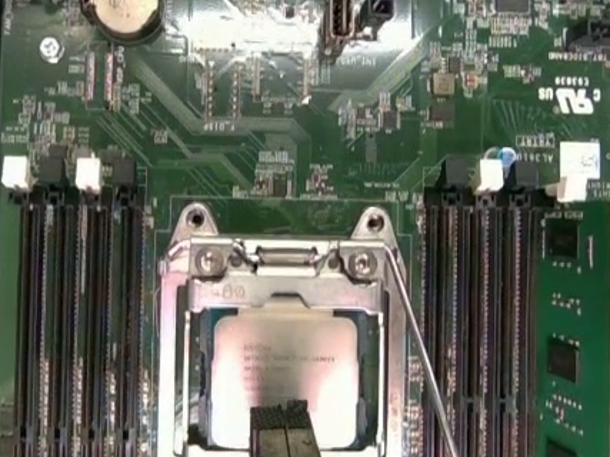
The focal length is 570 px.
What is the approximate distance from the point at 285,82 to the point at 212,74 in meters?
0.02

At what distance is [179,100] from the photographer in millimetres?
172

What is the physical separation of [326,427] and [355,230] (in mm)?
59

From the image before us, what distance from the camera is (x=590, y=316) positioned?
16.2 centimetres

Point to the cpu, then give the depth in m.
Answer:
[280, 343], 0.169 m

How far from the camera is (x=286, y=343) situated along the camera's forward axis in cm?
17.0

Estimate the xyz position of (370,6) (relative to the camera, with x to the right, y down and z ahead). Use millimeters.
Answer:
(20, -67, 169)

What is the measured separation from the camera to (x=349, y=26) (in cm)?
16.7

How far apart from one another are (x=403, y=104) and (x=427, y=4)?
33 mm

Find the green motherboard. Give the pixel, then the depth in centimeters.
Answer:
(252, 107), 17.5 centimeters

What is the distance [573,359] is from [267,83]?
0.12 meters

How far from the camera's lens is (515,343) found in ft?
0.60

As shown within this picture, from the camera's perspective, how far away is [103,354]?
16.9 centimetres

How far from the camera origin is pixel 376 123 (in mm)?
180

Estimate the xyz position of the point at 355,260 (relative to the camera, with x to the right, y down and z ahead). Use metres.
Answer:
(0.015, 0.009, 0.174)

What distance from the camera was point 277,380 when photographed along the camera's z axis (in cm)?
17.0
